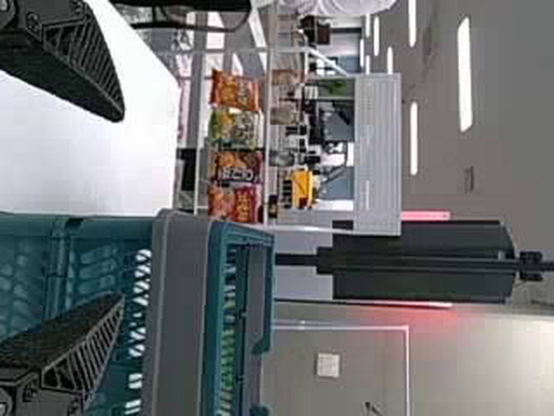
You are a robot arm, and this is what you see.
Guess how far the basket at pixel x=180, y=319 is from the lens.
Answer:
Depth: 0.29 metres.
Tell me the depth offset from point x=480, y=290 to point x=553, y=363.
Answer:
Point x=553, y=363 sits 0.54 metres further back.
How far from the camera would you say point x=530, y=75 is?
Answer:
Approximately 3.02 metres.
